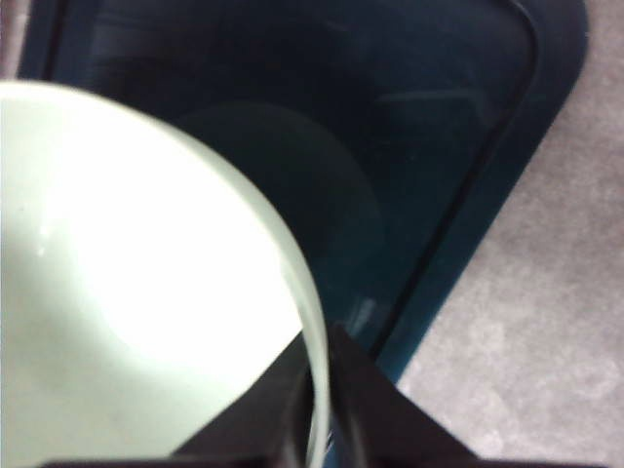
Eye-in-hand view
How far does the point at (x=553, y=272) lie from the point of view of this shot, in centimetres? Just the number.

13.0

Checking: how far is the point at (x=3, y=176) from my camera right now, in centimetres? Just the number.

12.9

What depth would a depth sensor at the camera report for the point at (x=236, y=80), in centimetres? Just the number.

13.6

What's the distance to the point at (x=80, y=119) from the camera position, in centimetres? Just the number.

12.2

Please tell me the depth of the point at (x=534, y=208) as seen from the camera. [centimetres] Just the number.

12.7

Which is closer to where the photo was taken from, the point at (x=84, y=137) or the point at (x=363, y=407)?

point at (x=363, y=407)

